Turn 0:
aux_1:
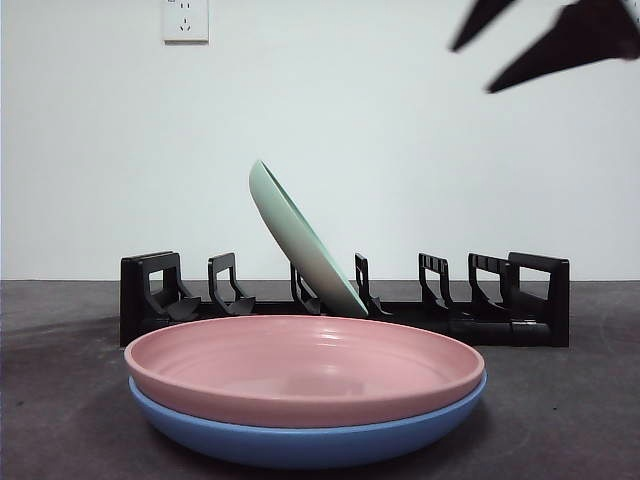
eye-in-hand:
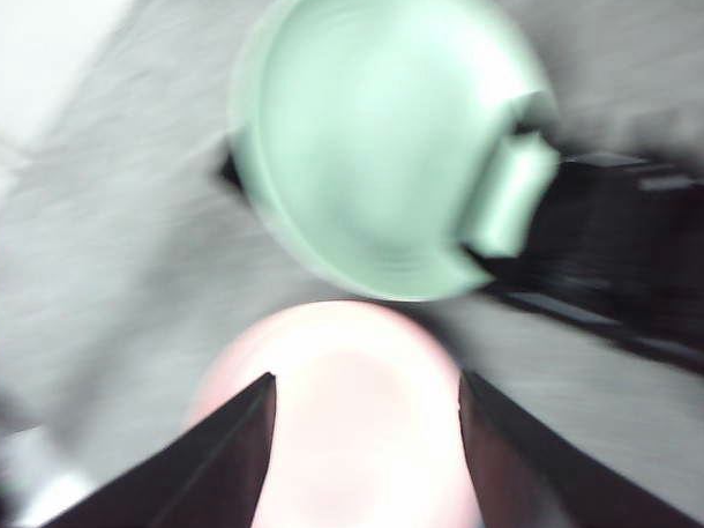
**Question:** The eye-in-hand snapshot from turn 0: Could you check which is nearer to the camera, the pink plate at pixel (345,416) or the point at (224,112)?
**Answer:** The pink plate at pixel (345,416) is closest.

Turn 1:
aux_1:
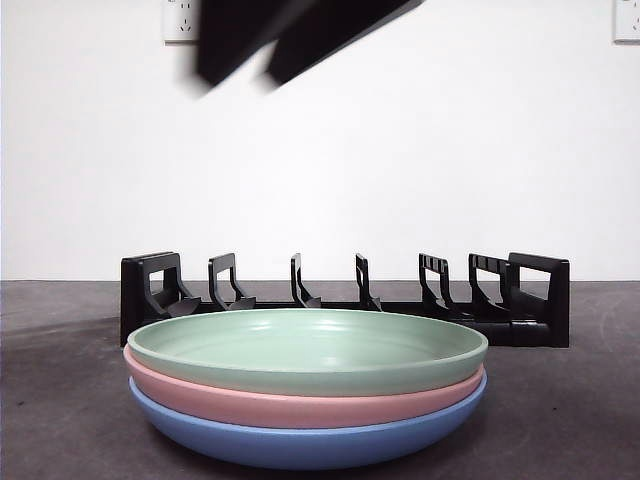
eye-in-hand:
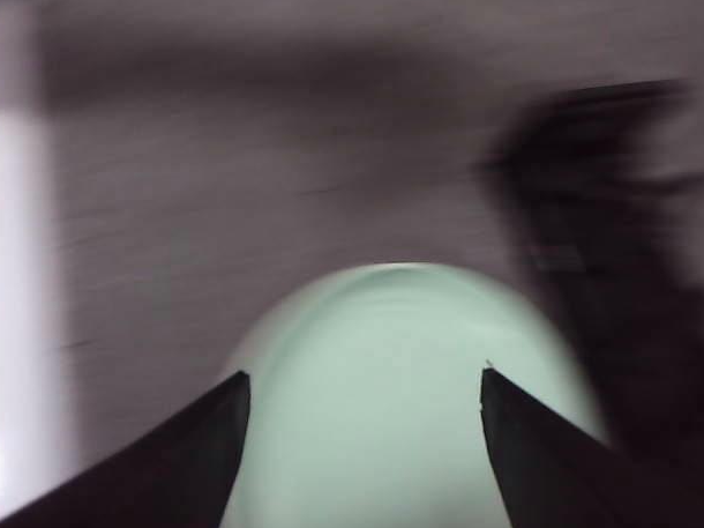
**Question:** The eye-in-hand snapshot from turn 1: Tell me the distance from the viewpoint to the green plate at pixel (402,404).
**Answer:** 11.3 in, roughly.

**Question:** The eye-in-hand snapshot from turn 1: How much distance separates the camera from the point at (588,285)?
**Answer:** Roughly 13.5 in from the viewpoint.

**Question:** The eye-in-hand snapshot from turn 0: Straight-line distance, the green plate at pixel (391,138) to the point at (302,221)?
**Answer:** I'd say 3.4 in.

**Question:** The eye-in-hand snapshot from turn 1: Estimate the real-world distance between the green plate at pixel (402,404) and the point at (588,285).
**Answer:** Looks like 6.0 in.

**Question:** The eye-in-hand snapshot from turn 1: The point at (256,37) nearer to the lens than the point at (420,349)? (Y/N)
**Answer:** N

